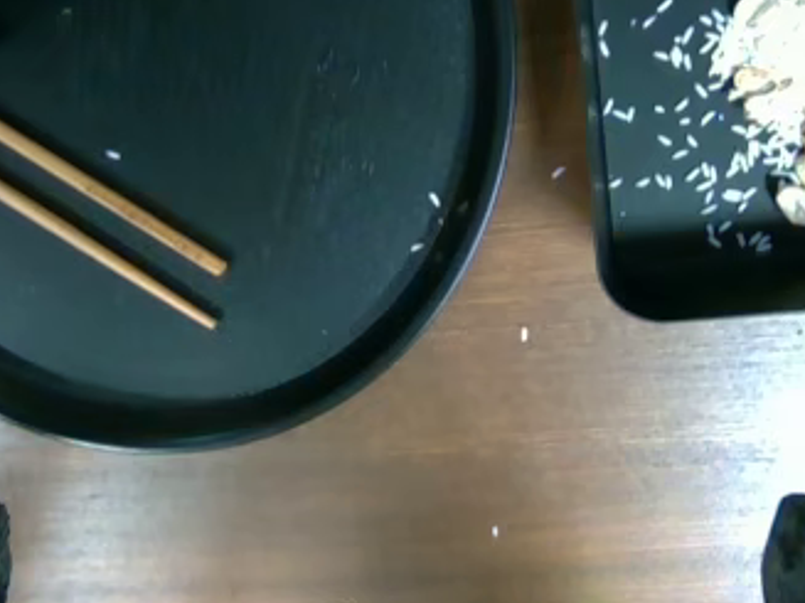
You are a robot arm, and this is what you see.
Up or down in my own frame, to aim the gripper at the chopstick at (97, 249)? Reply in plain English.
Move the gripper down.
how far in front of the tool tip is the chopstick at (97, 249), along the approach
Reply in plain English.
About 10.7 inches along the axis.
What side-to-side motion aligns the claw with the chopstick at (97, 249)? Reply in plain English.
It's 5.4 inches left.
